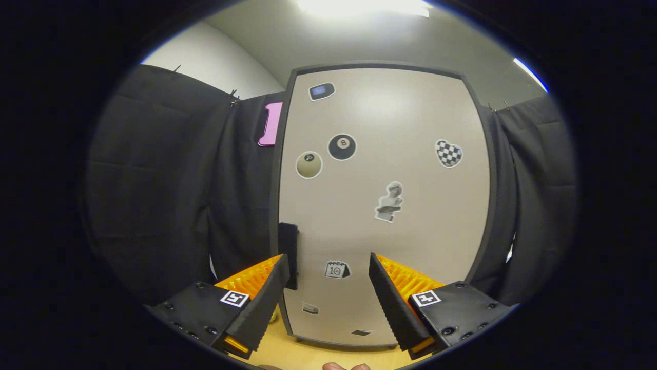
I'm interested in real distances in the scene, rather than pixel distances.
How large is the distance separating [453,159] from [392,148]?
10.4 centimetres

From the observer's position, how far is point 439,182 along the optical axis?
207mm

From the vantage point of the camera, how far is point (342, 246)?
0.240 metres

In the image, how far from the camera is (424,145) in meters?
0.215

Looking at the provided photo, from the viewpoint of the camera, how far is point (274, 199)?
0.888 feet

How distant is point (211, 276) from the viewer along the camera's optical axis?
0.773 meters

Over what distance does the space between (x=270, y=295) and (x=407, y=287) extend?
8.8 cm

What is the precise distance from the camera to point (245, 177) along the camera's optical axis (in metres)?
0.858

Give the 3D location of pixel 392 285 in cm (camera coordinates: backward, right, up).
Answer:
(-8.3, 4.1, -7.0)

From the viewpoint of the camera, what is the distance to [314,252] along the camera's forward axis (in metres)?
0.250

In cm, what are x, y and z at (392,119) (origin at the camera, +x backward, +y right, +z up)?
(-22.8, 10.1, 12.6)

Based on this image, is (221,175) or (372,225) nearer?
(372,225)

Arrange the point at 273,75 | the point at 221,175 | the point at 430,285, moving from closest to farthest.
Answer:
the point at 430,285 → the point at 221,175 → the point at 273,75

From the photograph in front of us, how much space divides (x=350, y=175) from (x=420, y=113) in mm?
170

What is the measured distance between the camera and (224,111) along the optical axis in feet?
2.963

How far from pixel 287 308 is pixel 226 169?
0.902 m

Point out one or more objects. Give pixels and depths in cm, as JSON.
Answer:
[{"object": "black handle", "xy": [291, 253], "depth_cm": 24.0}]
